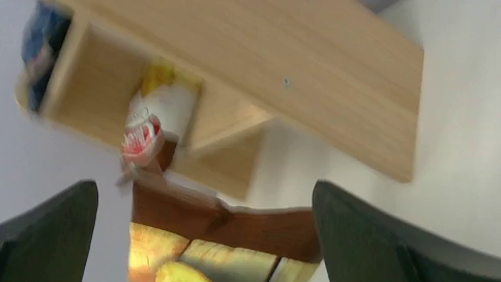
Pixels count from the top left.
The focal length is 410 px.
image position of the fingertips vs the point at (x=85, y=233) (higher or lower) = higher
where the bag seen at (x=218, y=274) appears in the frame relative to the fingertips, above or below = below
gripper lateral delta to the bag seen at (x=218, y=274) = 0.8 cm right
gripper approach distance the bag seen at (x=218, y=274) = 1.2 cm
